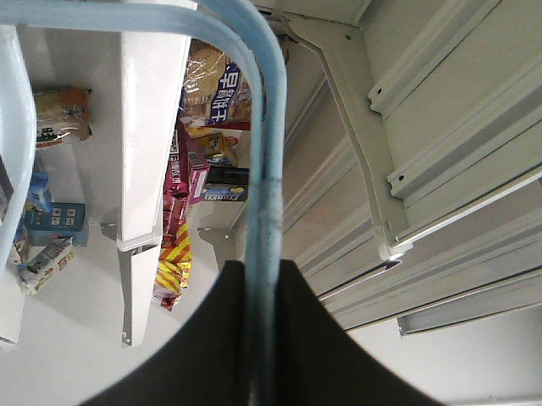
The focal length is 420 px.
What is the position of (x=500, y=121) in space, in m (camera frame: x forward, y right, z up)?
(0.347, 0.196, 0.052)

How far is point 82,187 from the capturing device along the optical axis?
104.1 centimetres

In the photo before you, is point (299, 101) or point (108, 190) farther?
point (108, 190)

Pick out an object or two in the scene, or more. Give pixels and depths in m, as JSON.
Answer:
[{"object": "handle", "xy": [271, 126], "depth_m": 0.104}]

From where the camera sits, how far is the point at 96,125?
2.697 feet

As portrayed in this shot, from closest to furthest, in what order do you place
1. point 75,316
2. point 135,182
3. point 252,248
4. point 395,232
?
point 252,248
point 135,182
point 395,232
point 75,316

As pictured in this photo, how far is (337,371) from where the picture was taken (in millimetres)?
69

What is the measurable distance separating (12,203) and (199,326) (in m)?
0.210

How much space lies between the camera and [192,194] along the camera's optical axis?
0.693 metres

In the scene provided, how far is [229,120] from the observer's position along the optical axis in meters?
0.691

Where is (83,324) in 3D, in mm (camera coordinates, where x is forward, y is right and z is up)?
(1293, -557, -432)

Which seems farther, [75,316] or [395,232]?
[75,316]

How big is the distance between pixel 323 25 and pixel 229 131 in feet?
0.869

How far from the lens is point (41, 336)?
1.248 meters

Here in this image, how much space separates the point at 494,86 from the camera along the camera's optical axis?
1.195 feet

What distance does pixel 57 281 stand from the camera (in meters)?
1.325

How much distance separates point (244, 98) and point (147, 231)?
0.311 meters

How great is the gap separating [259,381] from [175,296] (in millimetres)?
703
